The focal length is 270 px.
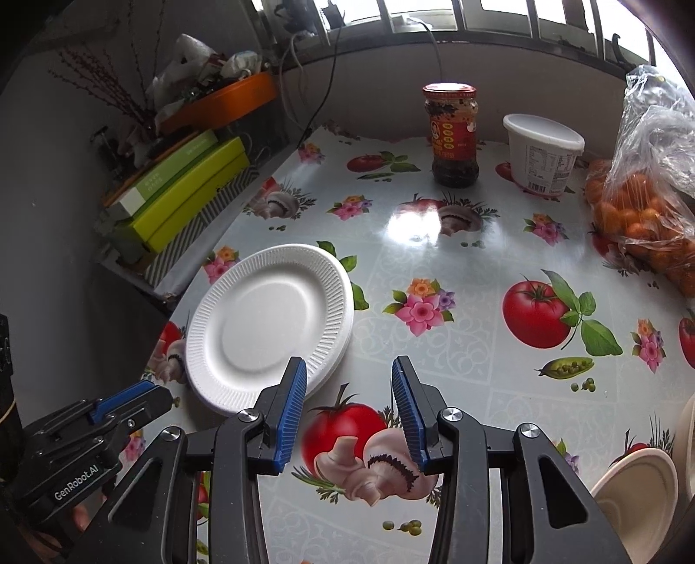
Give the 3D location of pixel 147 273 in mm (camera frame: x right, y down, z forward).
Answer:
(-326, -35, 347)

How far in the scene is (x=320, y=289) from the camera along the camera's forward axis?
0.236 metres

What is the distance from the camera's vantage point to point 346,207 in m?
0.340

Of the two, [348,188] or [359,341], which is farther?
[348,188]

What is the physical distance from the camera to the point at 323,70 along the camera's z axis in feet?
1.364

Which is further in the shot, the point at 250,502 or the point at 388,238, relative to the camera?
the point at 388,238

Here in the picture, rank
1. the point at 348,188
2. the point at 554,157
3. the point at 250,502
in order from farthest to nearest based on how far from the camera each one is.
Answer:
1. the point at 348,188
2. the point at 554,157
3. the point at 250,502

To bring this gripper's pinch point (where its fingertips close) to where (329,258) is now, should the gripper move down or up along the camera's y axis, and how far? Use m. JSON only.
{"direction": "up", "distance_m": 0.070}

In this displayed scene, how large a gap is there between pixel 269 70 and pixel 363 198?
17.04 inches

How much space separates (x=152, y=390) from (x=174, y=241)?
0.339 m

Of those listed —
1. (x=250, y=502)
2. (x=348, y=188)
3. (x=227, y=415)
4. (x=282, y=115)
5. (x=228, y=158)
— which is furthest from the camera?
(x=282, y=115)

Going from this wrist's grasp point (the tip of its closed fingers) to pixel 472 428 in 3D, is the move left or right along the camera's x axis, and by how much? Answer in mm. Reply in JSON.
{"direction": "right", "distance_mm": 38}

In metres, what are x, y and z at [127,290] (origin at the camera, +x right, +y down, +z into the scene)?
(-0.877, -0.020, 0.806)

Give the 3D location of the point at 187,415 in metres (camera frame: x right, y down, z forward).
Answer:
(-0.159, 0.121, 0.212)

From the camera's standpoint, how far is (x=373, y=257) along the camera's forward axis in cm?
27.1

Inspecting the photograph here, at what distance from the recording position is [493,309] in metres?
0.201

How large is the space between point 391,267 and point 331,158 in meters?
0.292

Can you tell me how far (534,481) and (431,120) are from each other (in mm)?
347

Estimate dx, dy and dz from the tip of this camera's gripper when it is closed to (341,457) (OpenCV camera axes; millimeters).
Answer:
(-5, 78, 35)

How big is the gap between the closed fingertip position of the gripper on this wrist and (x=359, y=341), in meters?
0.090

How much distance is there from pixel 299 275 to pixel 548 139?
1.071 ft

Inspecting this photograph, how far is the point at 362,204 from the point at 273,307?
0.181m

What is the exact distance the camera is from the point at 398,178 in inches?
14.15

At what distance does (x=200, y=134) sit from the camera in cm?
40.1

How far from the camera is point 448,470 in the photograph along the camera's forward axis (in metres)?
0.062

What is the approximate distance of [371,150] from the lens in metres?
0.448

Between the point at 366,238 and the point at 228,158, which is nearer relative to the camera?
the point at 366,238
